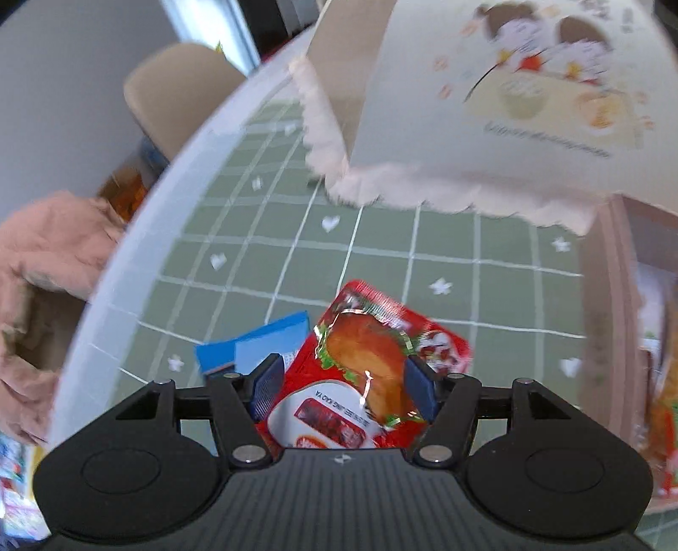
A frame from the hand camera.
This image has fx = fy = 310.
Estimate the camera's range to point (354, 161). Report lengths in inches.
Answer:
10.6 inches.
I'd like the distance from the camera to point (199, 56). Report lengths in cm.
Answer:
69.0 centimeters.
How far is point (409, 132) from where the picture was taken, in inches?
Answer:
9.2 inches.
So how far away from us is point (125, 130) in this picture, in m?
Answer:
1.394 meters.
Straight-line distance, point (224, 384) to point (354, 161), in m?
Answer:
0.235 meters.
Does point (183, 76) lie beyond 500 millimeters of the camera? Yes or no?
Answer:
Yes.
